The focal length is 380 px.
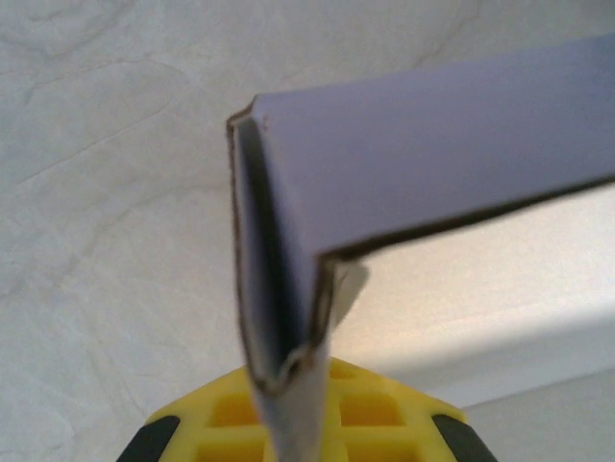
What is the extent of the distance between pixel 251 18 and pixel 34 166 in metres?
0.153

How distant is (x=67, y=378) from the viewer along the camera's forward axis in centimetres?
20.8

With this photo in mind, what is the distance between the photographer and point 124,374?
0.202 meters

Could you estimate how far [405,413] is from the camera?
0.063m

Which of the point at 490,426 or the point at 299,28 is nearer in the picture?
the point at 490,426

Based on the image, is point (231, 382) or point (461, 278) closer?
point (231, 382)

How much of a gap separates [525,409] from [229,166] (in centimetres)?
18.2

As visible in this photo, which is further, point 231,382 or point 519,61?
point 519,61

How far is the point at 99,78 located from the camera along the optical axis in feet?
0.712

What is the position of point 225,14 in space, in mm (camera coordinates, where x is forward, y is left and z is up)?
(205, 42, 119)

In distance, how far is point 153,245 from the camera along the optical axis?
204 mm

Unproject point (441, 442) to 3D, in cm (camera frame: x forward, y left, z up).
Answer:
(5.5, -2.1, -3.1)

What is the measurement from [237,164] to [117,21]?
117 millimetres

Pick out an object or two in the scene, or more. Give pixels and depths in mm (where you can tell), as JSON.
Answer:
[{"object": "box", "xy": [413, 164]}, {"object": "pale tabletop", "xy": [96, 212], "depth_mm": 211}]

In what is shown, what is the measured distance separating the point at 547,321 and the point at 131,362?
0.674ft

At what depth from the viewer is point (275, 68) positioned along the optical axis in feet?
0.650

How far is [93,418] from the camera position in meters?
0.203

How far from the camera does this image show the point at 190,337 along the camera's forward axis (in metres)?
0.197
